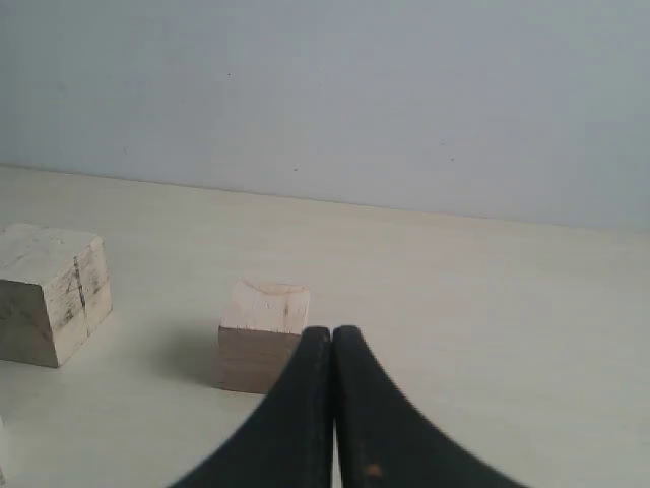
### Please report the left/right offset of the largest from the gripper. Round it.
0.20 m to the left

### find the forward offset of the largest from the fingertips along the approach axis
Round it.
about 0.23 m

